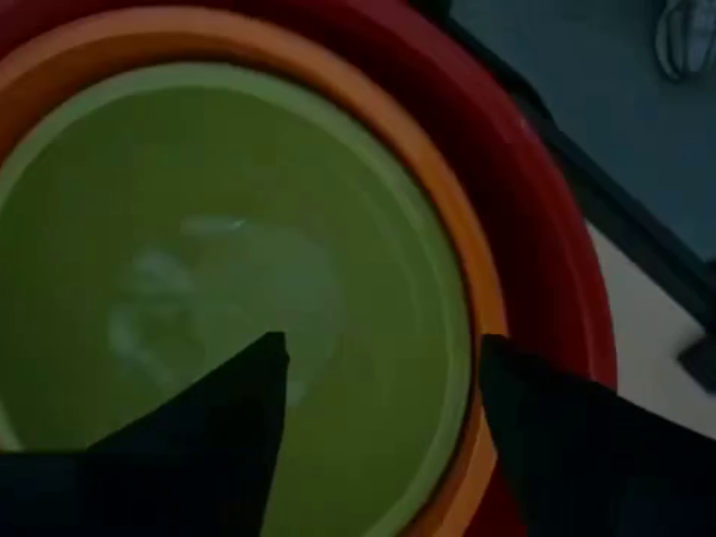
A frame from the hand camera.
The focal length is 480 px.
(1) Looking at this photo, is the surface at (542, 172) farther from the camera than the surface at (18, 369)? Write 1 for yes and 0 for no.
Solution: 0
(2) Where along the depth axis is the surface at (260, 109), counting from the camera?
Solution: around 164mm
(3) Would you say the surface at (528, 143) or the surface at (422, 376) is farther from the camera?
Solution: the surface at (422, 376)
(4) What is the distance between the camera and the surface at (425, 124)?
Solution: around 154mm
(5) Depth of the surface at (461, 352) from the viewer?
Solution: around 157mm
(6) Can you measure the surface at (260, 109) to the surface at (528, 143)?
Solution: around 88mm
